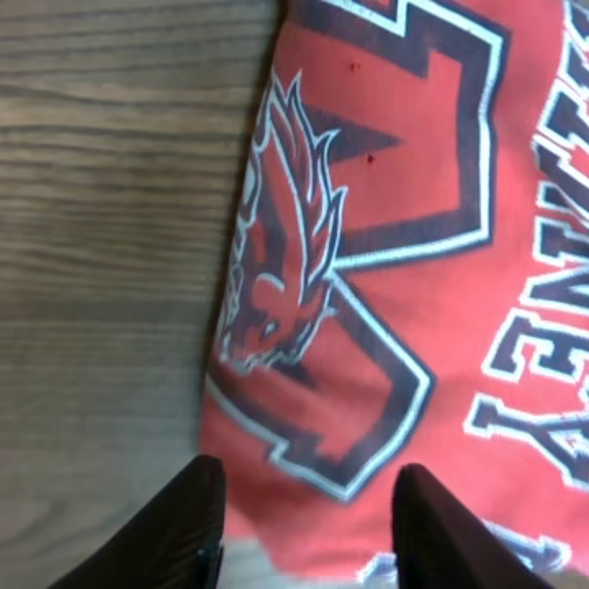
Operator: How far must the end effector travel sideways and vertically to aim directly at the red T-shirt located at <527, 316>?
Robot: Correction is 5.9 cm right and 0.4 cm up.
Operator: How far ahead of the fingertips is the red T-shirt, measured along the gripper's pointing direction?
Robot: About 5.7 cm along the axis.
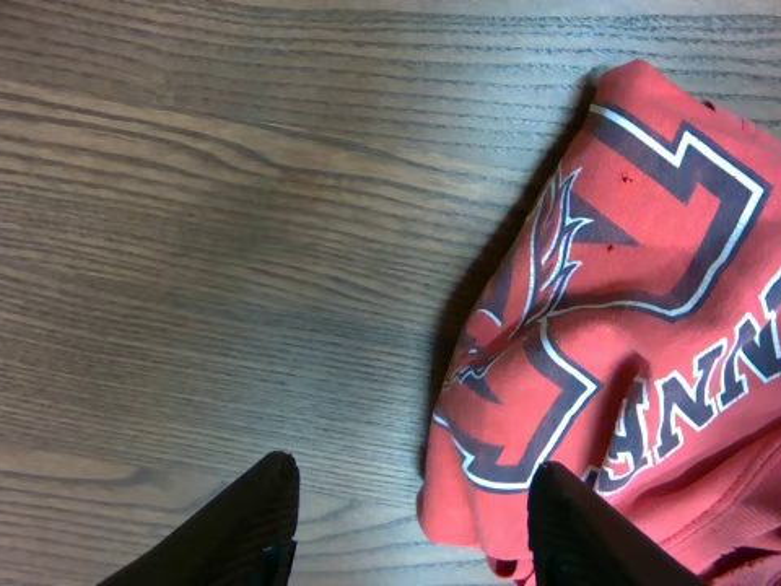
Operator: How far ahead of the fingertips is the red T-shirt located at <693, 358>, measured along the gripper's pointing direction?
Robot: About 7.7 cm along the axis.
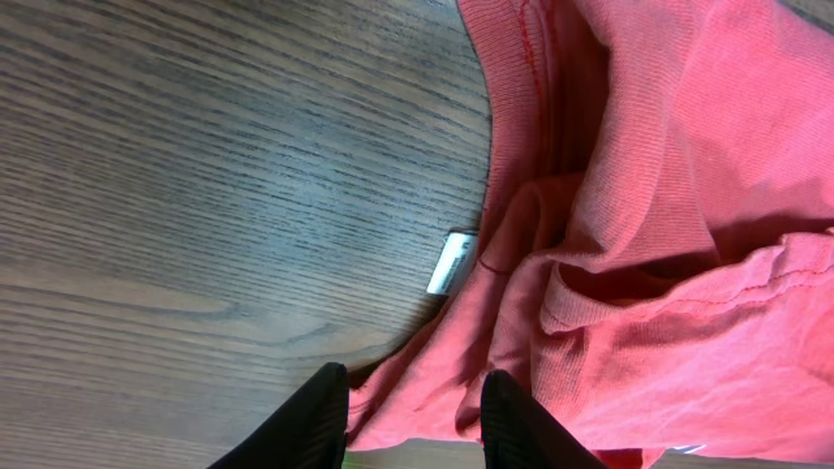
Operator: How far ahead of the fingertips is the white label located at <456, 259>, measured along the gripper's pointing direction?
Robot: About 6.9 cm along the axis.
